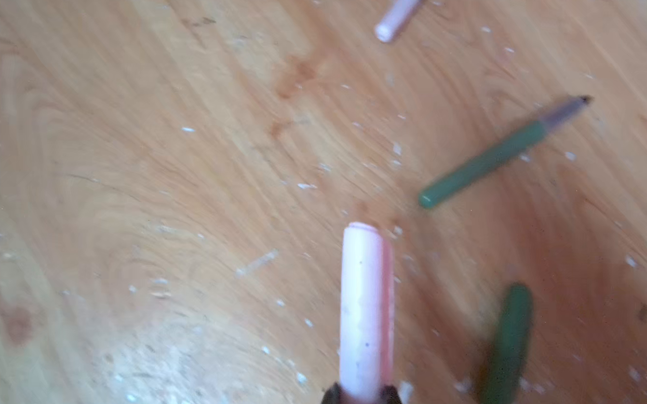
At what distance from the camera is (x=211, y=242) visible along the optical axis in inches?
6.53

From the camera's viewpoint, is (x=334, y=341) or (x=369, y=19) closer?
(x=334, y=341)

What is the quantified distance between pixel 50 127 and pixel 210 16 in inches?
3.81

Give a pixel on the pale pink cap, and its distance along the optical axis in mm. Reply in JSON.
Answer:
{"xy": [362, 301], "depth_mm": 92}

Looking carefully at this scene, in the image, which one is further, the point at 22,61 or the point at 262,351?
the point at 22,61

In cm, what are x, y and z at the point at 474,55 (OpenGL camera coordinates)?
(9.2, 8.2, -19.0)

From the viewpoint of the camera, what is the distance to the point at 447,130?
179mm

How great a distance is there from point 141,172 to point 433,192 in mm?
147

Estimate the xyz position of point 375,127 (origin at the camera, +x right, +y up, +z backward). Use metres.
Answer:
(0.030, 0.038, -0.179)

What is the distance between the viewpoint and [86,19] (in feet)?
0.636

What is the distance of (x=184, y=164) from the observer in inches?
6.89

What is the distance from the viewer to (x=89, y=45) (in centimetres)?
19.0

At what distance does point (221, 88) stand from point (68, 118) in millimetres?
75

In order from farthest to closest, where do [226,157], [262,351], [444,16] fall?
1. [444,16]
2. [226,157]
3. [262,351]

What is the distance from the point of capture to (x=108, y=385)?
15.2 centimetres

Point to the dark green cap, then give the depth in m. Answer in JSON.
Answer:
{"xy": [506, 348], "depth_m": 0.142}

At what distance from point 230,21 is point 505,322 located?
0.689 feet

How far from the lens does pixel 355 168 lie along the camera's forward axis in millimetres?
174

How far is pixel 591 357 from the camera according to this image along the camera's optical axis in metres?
0.150
